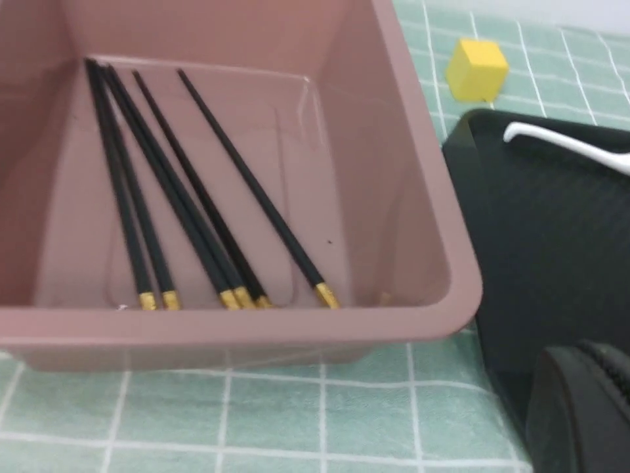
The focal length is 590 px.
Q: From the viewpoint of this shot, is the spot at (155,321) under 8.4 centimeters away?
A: no
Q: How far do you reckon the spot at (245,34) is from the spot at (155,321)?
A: 26.6 centimeters
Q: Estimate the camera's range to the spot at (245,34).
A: 41.3 centimeters
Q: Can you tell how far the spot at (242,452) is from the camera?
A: 26.8 centimeters
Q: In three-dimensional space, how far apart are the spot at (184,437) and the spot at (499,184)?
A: 26.8 centimeters
